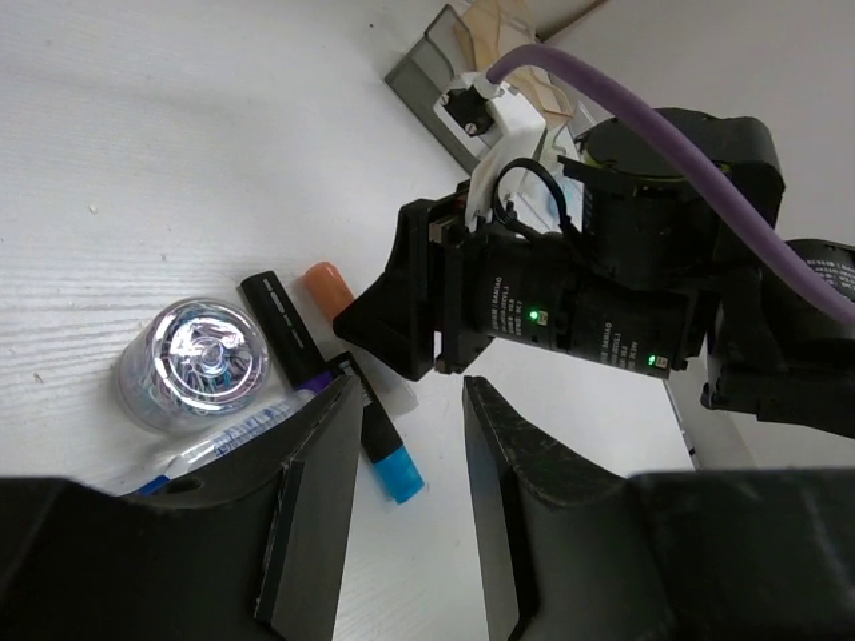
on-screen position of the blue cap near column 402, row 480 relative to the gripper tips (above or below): Below.
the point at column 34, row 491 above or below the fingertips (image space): Below.
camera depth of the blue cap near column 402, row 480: 13.4 in.
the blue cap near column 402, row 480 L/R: Left.
